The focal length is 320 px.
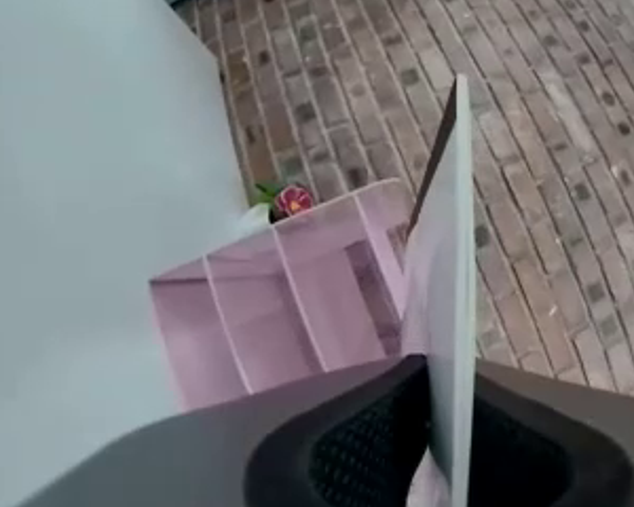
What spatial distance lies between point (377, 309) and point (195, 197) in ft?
1.16

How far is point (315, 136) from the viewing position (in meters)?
0.62

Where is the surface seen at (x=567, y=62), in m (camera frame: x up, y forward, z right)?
(0.418, 0.469, 0.525)

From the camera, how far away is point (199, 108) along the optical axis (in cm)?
58.2

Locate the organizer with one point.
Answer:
(282,309)

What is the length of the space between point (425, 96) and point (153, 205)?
1.684 ft

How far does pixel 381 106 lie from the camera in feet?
1.93

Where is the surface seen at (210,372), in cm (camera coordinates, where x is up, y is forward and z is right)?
(-14.0, 38.9, -12.9)

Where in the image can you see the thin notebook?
(444, 269)

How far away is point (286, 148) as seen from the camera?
64.0cm

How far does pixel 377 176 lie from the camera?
1.927 feet

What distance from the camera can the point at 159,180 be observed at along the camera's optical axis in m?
0.44

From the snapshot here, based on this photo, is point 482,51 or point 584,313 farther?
point 482,51

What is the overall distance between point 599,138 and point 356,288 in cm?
59.1

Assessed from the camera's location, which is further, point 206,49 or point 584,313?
point 206,49

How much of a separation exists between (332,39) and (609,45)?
2.210ft

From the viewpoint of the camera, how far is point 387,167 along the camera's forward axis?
58.2cm

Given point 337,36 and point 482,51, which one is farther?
point 337,36

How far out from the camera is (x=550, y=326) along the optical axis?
49.1cm
